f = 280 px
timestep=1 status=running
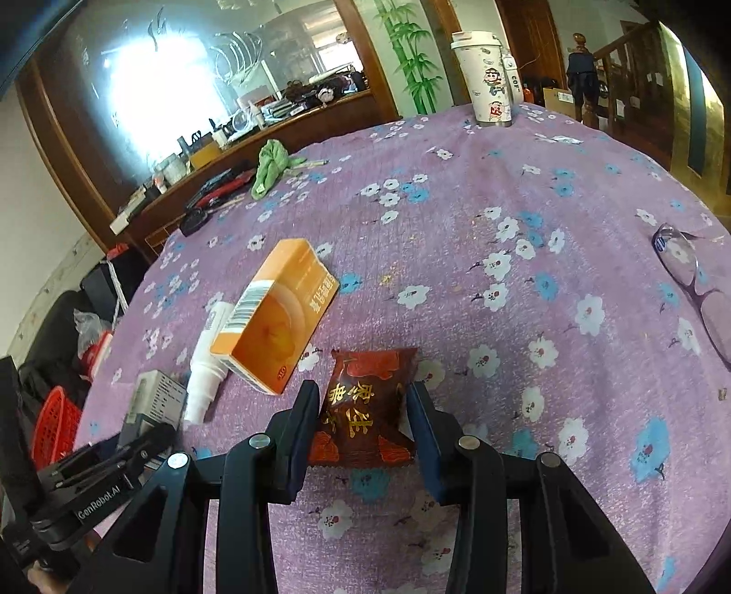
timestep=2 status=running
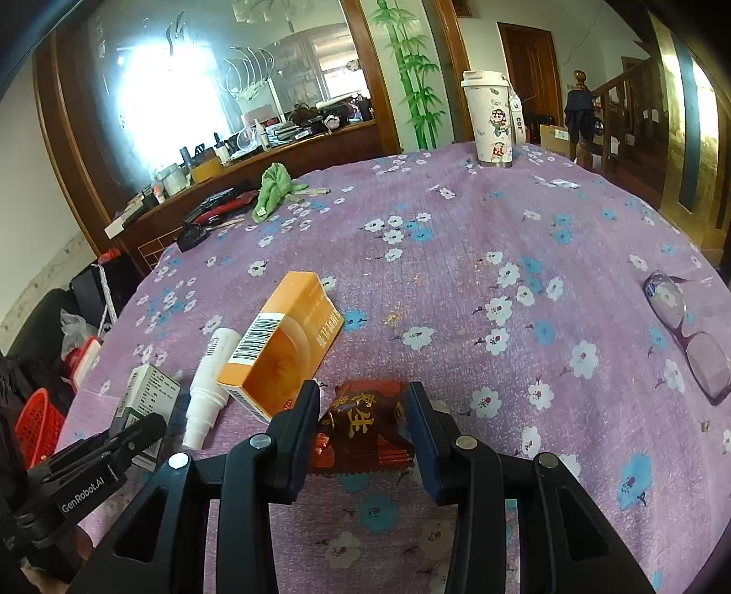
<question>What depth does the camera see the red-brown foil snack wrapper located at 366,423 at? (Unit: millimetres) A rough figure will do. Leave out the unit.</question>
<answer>109</answer>
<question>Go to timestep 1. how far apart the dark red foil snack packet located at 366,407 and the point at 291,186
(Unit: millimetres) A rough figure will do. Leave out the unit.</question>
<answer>421</answer>
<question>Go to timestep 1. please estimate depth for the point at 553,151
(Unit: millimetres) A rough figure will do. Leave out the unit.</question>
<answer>250</answer>
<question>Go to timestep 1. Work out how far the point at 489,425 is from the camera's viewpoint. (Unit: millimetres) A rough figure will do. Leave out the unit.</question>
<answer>115</answer>
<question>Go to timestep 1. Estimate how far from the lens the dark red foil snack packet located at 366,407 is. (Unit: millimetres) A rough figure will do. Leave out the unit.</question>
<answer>112</answer>
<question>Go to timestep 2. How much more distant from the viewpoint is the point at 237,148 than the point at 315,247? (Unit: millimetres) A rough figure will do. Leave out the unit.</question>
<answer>414</answer>
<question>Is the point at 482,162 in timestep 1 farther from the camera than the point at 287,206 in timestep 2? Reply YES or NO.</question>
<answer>NO</answer>
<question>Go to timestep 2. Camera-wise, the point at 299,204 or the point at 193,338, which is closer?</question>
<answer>point at 193,338</answer>
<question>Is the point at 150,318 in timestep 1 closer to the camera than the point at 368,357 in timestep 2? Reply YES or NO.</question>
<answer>NO</answer>
